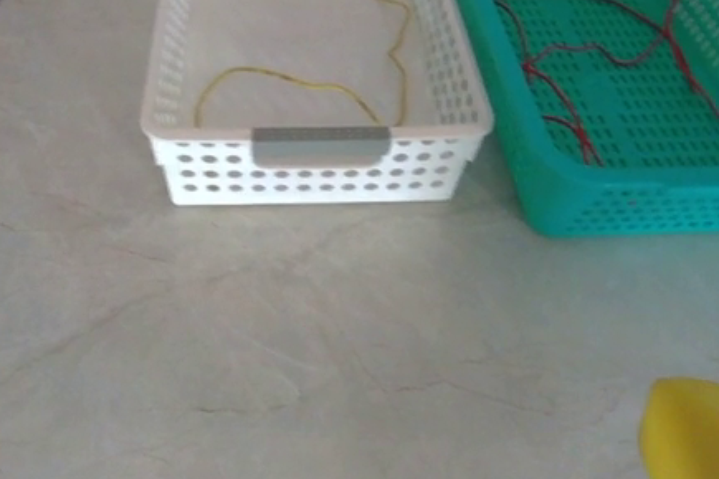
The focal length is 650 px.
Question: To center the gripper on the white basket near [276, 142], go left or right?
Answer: left

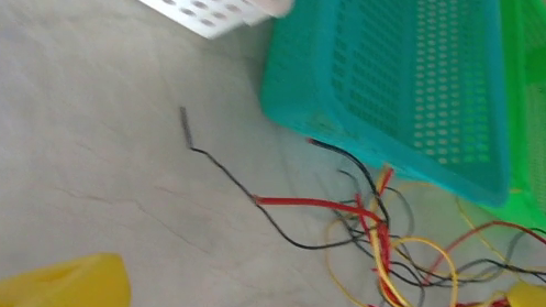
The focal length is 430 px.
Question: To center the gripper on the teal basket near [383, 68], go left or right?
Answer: right

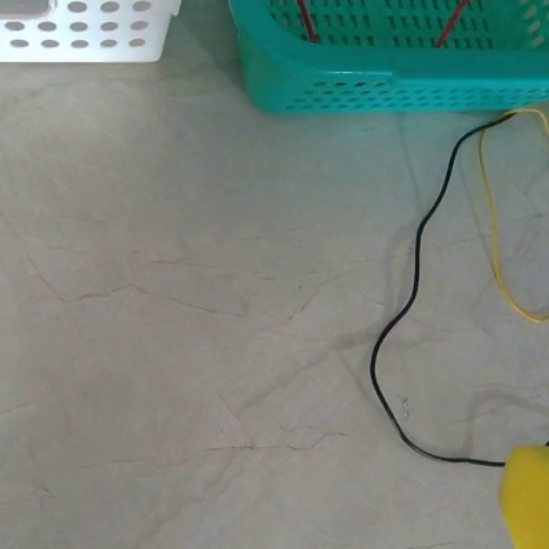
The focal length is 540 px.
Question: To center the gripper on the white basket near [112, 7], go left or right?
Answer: left

